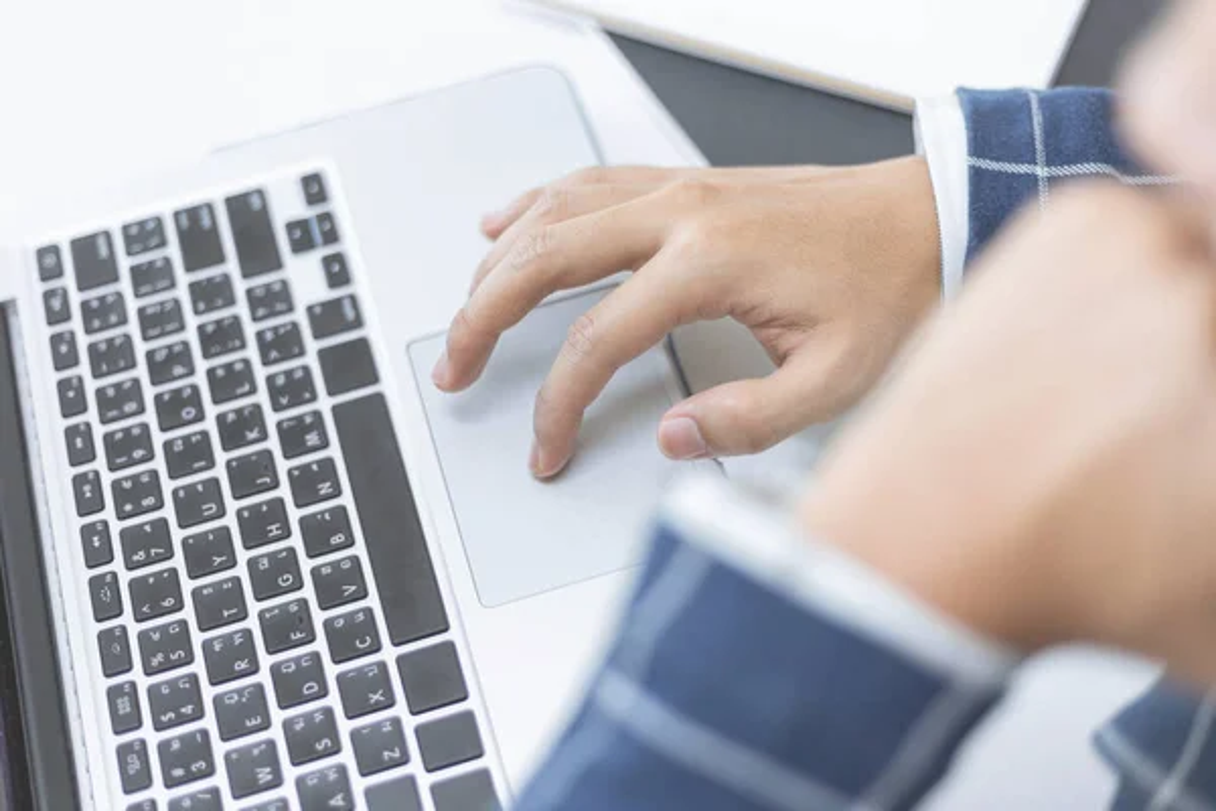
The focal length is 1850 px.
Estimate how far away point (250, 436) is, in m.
0.688
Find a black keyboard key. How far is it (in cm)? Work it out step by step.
Pixel: (390, 522)
Endpoints: (357, 400), (420, 637)
Apparent size = √((420 − 357)² + (637 − 400)²) = 245 px
True size ≈ 8.9 cm
Depth = focal length × true size ÷ apparent size = 1850 × 8.9 ÷ 245 = 67.2 cm
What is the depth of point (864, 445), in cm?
43.8
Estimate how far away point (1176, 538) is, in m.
0.419
